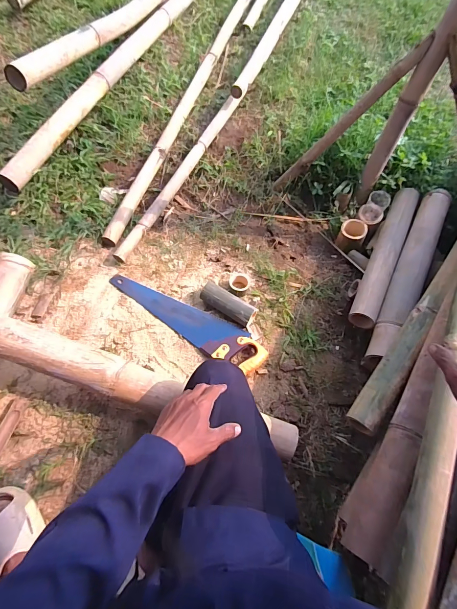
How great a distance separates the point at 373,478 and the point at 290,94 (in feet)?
4.474

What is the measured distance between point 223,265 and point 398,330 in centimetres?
53.7

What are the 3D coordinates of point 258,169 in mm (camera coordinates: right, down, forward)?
(111, -500, 1179)

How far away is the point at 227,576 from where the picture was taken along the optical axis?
37.4 centimetres

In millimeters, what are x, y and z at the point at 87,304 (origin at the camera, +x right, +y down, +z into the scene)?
(-411, -1, 926)

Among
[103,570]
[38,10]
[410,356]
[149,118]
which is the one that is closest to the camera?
[103,570]

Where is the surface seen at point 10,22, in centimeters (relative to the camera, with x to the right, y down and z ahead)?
(-92.4, -119.7, 134.6)

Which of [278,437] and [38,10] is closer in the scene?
[278,437]

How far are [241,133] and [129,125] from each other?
434 mm

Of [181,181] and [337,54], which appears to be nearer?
[181,181]

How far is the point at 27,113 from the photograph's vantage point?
1211 millimetres

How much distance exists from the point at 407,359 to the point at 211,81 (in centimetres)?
137.2

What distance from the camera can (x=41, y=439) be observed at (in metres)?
0.754

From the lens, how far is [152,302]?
0.941 meters

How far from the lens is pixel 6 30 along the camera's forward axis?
4.367ft

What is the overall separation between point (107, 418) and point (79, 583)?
51.1cm

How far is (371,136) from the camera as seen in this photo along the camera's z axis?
3.481 ft

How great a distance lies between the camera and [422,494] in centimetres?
47.3

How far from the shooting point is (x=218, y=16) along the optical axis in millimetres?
1592

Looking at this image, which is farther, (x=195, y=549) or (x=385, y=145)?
(x=385, y=145)

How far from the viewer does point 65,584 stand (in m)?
0.281

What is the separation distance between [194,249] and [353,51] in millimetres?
1210

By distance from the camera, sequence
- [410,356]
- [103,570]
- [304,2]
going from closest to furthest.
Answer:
1. [103,570]
2. [410,356]
3. [304,2]
